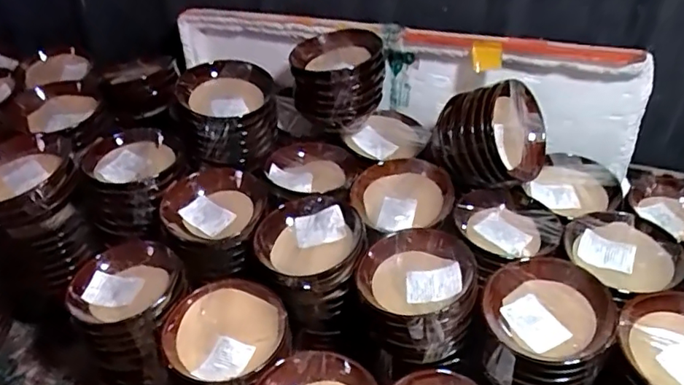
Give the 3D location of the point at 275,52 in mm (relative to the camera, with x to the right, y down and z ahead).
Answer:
(-122, -255, 1008)

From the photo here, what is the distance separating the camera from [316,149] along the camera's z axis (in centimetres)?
85.9

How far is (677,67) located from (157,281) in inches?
32.63

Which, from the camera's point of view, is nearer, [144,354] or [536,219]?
[144,354]

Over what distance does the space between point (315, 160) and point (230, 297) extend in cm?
26.6

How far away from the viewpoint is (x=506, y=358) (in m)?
0.609

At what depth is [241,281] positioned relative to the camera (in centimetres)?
70.2

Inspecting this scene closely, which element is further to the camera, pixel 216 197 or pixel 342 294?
pixel 216 197

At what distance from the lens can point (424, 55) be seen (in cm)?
89.2

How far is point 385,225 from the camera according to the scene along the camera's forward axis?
776 mm

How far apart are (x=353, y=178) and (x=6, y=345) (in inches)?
22.63

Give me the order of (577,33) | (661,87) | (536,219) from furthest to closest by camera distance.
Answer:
(577,33), (661,87), (536,219)

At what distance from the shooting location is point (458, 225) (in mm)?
742

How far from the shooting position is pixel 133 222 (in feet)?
2.571

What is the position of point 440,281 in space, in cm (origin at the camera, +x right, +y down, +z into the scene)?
(12.1, 10.9, 68.1)

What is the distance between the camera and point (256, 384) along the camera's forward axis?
0.599 m

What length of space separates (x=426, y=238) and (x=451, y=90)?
0.329 meters

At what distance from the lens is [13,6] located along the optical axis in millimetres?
1168

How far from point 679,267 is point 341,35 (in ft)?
1.912

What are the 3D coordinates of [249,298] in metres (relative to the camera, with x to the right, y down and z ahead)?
(-0.116, 0.132, 0.689)

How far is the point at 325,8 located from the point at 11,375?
798mm

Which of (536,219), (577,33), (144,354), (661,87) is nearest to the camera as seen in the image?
(144,354)

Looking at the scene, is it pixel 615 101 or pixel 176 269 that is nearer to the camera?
pixel 176 269
